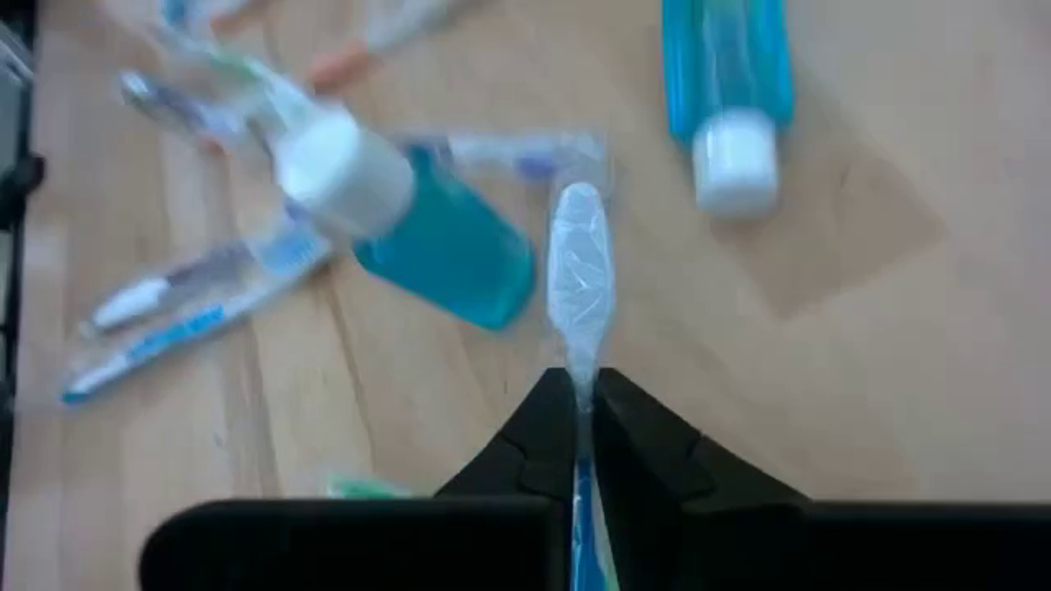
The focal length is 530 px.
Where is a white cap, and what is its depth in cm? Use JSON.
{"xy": [734, 140], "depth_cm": 14.7}
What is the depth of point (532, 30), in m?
0.217
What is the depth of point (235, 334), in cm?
24.1
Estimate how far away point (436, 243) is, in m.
0.137
